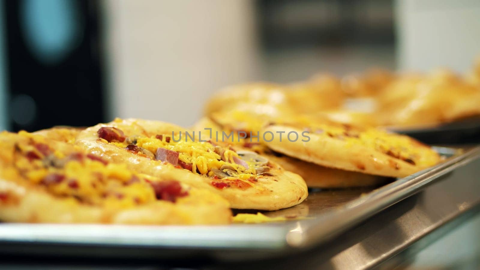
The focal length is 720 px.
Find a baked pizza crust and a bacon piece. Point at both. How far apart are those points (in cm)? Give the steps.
Baked pizza crust: at (237, 197), depth ≈ 37.2 cm
Bacon piece: at (168, 190), depth ≈ 34.2 cm
Difference in the image plane ≈ 3.4 cm
Depth difference = 37.2 − 34.2 = 3.0 cm
Distance = √(difference in the image plane² + depth difference²) = √(3.4² + 3.0²) = 4.5 cm
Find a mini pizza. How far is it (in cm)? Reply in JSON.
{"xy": [196, 163], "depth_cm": 39.5}
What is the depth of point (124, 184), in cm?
33.6
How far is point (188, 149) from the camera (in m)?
0.406
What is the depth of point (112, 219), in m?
0.313
